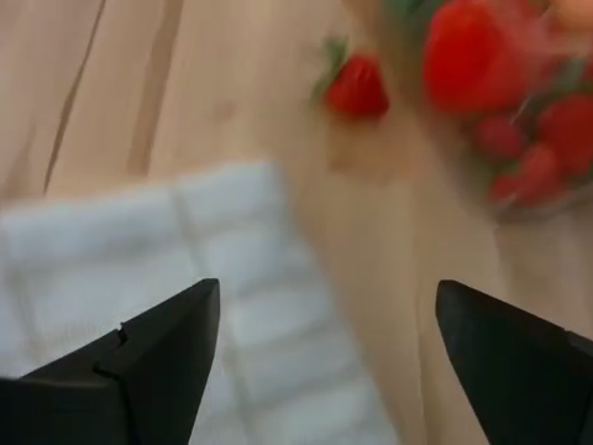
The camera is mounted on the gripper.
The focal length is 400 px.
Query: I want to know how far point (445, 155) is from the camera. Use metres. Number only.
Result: 0.220
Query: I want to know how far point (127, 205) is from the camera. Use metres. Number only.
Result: 0.148
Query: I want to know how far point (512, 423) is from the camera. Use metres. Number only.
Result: 0.076
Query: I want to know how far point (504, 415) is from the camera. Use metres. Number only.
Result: 0.078
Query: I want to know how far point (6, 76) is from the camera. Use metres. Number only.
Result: 0.203
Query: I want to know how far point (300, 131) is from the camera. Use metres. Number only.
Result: 0.214
